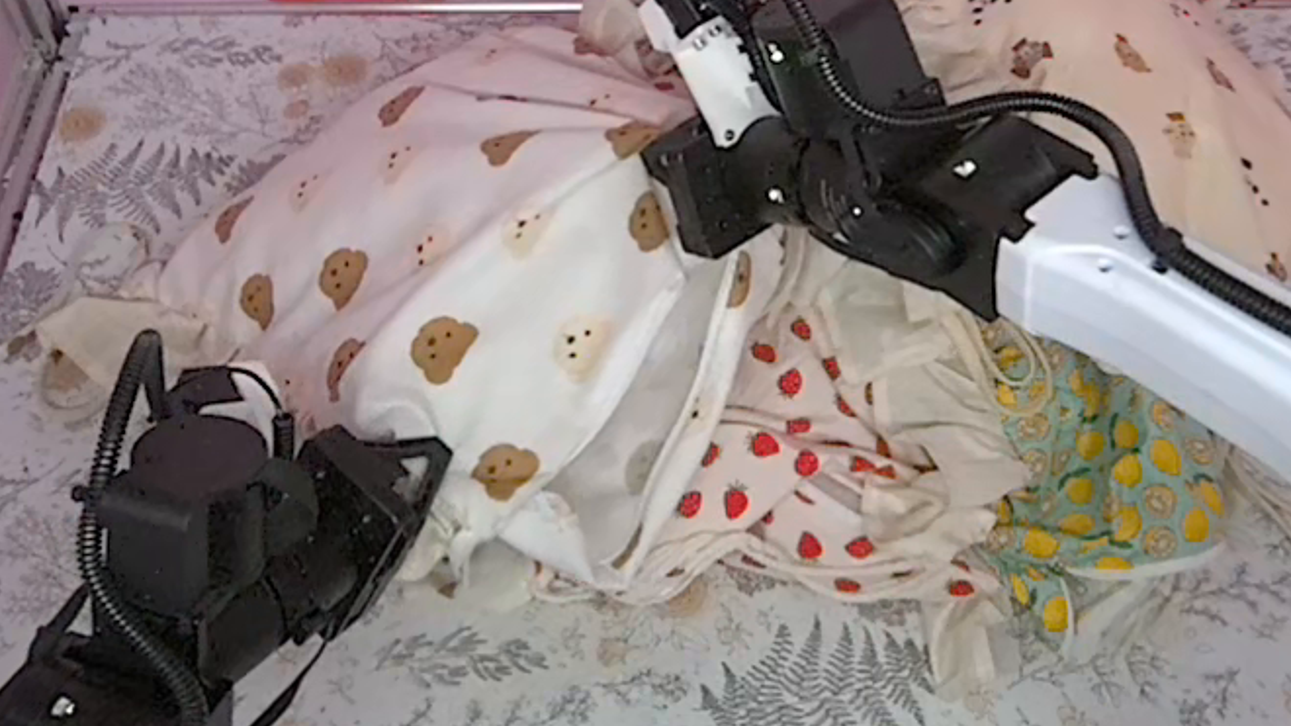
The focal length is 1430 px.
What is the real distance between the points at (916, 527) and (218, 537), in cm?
43.2
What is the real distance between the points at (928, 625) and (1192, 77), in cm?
38.7
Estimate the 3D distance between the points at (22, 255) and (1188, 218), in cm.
83.8
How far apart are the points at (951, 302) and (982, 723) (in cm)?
36.7
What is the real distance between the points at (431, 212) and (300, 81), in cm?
38.0
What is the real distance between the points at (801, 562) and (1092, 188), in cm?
37.8
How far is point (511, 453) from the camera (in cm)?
78.7
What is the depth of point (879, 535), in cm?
86.4
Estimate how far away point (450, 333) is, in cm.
80.9
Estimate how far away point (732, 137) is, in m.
0.752
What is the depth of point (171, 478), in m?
0.593
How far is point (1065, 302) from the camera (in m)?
0.579
